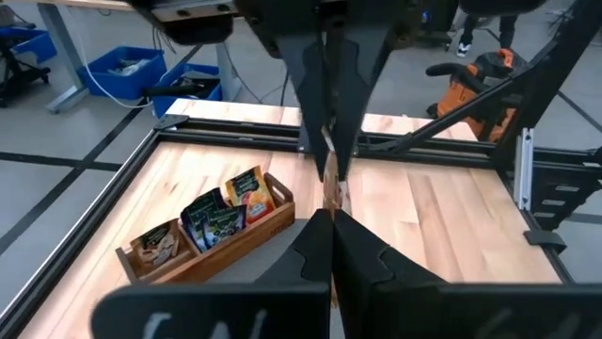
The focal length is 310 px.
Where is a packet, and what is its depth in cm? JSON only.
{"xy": [245, 186], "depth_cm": 48.7}
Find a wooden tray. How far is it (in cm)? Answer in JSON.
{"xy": [193, 266], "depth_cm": 39.4}
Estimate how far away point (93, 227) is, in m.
0.48
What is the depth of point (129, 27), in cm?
323.6
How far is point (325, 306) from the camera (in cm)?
3.7
